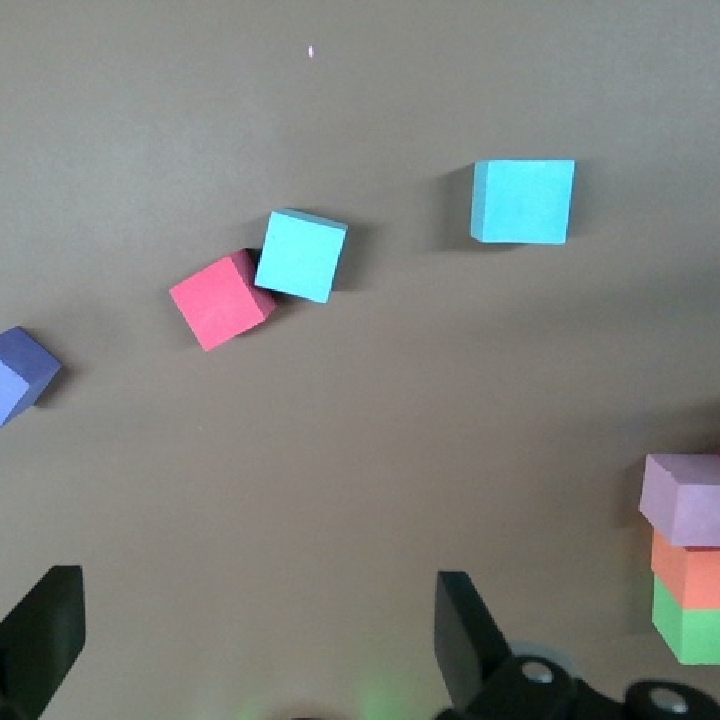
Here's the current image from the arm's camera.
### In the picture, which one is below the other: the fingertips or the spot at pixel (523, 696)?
The spot at pixel (523, 696).

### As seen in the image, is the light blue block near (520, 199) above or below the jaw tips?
Above.

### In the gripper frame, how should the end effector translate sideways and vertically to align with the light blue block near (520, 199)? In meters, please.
Right: 0.173 m, up: 0.167 m.

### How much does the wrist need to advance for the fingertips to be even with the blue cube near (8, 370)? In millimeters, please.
~369 mm.

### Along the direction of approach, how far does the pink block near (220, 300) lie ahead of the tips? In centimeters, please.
~33.1 cm.

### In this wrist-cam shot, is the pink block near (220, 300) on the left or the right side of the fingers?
Left.

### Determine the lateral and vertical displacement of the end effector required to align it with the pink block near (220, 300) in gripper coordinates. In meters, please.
Left: 0.054 m, up: 0.095 m.

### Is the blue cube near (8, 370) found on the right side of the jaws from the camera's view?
No.

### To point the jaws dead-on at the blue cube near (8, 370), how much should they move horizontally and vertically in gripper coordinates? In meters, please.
Left: 0.249 m, up: 0.035 m.

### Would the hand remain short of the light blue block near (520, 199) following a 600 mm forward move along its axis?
No.

